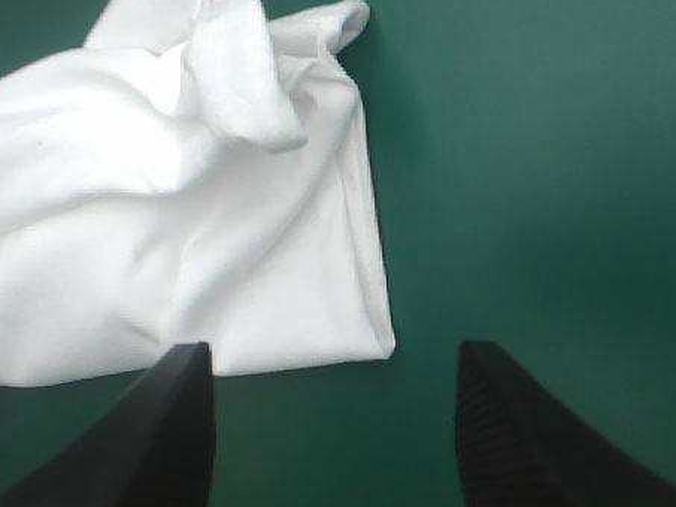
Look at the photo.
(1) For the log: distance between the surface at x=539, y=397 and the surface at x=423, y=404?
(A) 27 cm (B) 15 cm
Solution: (B) 15 cm
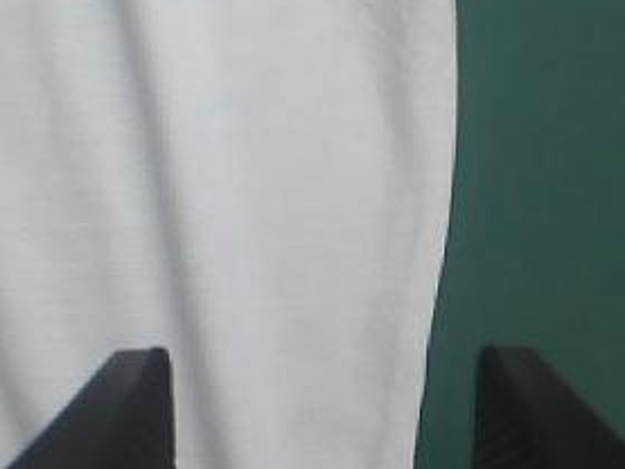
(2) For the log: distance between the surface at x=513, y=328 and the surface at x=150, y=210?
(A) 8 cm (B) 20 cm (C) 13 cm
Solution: (C) 13 cm
